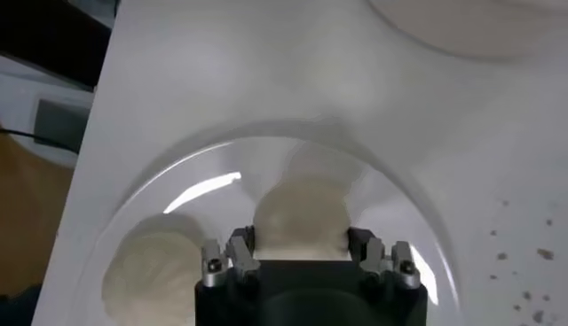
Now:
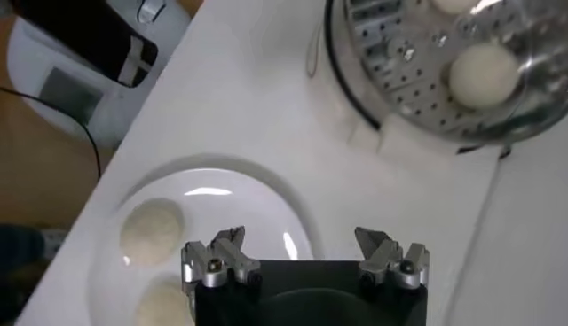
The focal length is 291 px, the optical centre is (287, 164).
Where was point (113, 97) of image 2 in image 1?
hidden
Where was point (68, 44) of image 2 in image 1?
[36, 61]
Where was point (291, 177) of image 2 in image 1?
[362, 129]
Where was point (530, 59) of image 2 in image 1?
out of view
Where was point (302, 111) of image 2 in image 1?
[349, 17]
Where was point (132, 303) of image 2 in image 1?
out of view
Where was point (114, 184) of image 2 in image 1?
[85, 211]
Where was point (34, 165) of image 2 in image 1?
[59, 213]
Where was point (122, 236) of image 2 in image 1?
[103, 298]
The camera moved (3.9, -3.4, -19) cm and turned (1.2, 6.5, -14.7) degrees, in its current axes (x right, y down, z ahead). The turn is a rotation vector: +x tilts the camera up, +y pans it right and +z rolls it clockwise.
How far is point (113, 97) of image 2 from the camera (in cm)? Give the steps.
In image 1: hidden, so can't triangulate
Depth ~ 92.0 cm
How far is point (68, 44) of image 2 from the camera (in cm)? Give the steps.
In image 1: (36, 61)
Lens distortion: small
Without the rotation = (36, 61) rotated by (-1.2, -6.5, 14.7) degrees = (14, -13)
Disparity in y = -13 - 44 = -57 px
Pixels from centre = -13 - 164 = -177 px
Depth = (focal length * move down - pixels from centre * move ahead) / disparity = (291 * (-3.4) - (-177) * (-19)) / (-57) = (-989.4 - 3363) / (-57) = -4352.4 / (-57) = 76.4 cm
